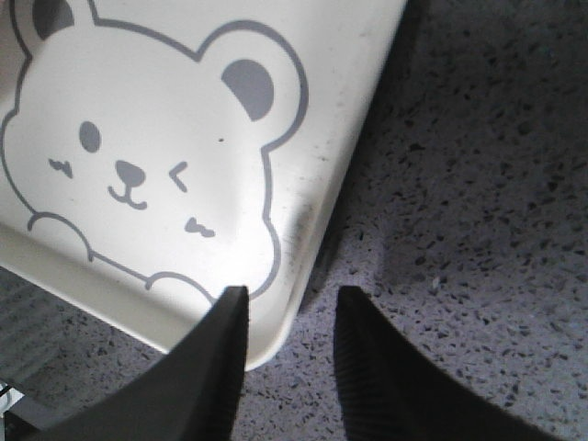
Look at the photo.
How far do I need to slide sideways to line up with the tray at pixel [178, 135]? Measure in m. For the tray at pixel [178, 135]: 0.035 m to the left.
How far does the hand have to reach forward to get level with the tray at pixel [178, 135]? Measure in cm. I'd say 3.7 cm.
